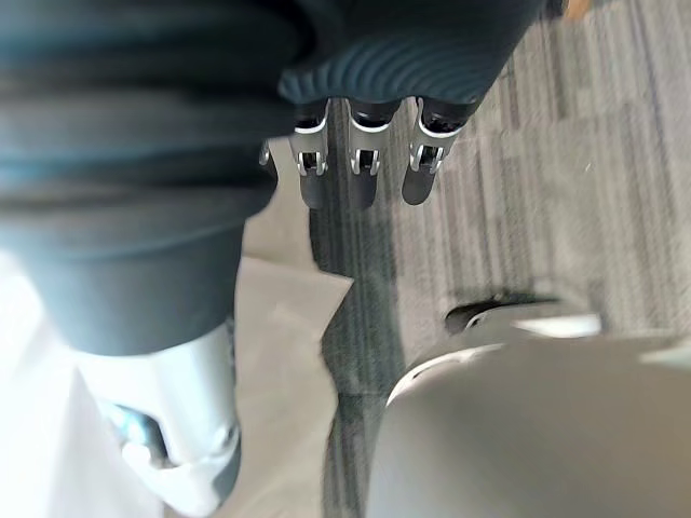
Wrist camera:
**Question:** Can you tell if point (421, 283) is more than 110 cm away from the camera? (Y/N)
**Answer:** N

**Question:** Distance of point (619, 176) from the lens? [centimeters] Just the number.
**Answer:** 55

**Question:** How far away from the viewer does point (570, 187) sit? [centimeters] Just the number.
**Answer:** 57

